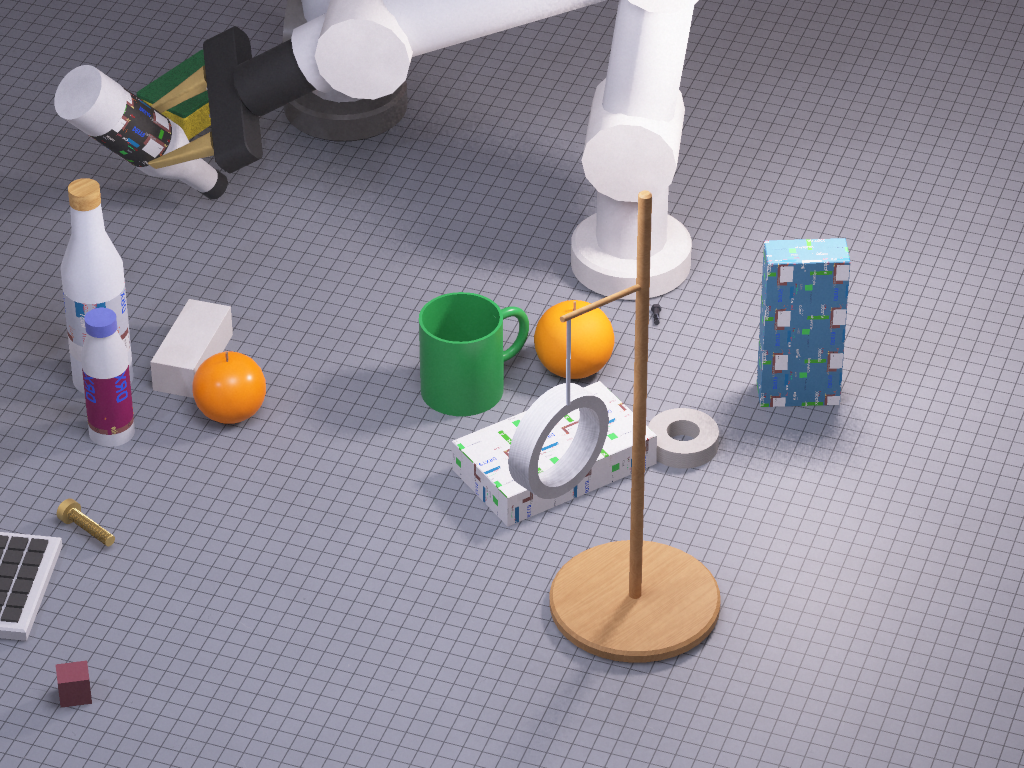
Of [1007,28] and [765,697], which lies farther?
[1007,28]

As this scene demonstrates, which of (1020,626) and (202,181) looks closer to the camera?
(1020,626)

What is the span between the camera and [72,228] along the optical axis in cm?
322.6

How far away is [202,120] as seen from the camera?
367.3 cm

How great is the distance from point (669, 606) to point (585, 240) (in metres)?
0.535

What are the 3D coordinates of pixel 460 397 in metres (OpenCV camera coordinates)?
(-0.050, 0.013, 3.286)

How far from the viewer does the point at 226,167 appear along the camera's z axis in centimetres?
338.4

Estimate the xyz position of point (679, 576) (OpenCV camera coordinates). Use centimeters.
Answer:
(15.3, 17.6, 309.7)

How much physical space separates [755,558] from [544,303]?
1.425ft

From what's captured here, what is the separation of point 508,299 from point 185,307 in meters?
0.330

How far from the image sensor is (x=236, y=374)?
10.676 feet

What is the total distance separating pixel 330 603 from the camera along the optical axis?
10.143 ft

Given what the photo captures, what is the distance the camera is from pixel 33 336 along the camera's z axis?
3.402 m

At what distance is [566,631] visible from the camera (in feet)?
9.990

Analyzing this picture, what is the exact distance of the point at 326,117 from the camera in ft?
11.962

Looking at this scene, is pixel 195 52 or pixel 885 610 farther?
pixel 195 52

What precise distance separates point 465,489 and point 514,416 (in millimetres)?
88

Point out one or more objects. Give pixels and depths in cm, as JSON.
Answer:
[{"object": "box", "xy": [802, 322], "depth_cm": 324.5}]
